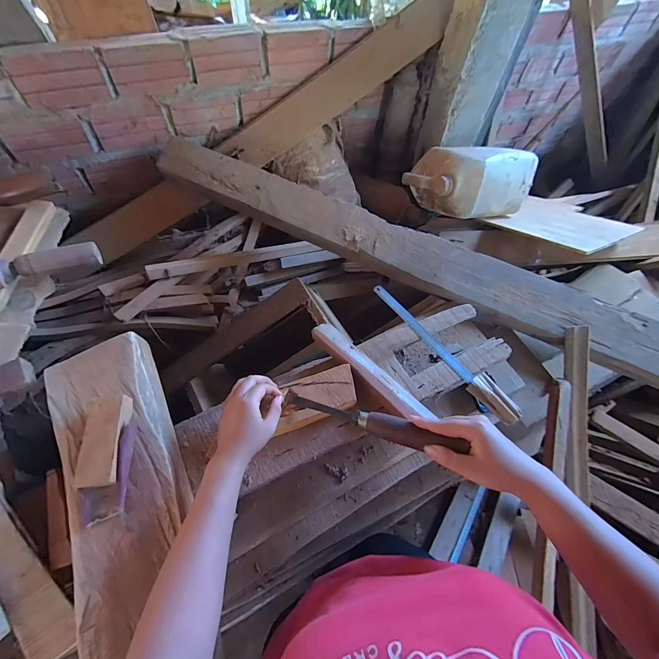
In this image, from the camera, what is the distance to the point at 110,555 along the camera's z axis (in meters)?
0.38

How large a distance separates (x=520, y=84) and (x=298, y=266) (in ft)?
3.89

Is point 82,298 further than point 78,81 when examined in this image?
Yes

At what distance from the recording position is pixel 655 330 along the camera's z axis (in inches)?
26.83

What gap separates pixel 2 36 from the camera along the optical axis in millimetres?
646

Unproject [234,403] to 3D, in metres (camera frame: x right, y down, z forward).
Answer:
(-0.128, 0.101, 0.435)

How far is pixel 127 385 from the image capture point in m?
0.47

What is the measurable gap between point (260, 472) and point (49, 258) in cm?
56.6

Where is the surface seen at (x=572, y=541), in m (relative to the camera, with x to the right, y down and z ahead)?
(0.242, 0.211, 0.319)

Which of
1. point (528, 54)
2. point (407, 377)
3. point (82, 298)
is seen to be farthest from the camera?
point (528, 54)

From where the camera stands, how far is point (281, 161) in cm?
93.0

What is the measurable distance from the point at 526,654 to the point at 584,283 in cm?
128.5

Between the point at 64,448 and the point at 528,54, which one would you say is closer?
the point at 64,448

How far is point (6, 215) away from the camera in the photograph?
0.71 m

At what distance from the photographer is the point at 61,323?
2.579 ft

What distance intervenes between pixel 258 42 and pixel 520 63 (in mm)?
1006

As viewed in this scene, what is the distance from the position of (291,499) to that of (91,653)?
295 millimetres

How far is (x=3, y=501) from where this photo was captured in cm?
41.0

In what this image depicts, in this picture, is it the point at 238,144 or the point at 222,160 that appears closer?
the point at 222,160

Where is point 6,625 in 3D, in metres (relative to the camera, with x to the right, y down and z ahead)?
(-0.370, 0.339, 0.367)

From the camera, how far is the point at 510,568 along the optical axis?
113.9 cm

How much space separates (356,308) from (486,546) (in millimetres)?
965

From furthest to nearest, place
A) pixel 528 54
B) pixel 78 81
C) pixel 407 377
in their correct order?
pixel 528 54
pixel 78 81
pixel 407 377
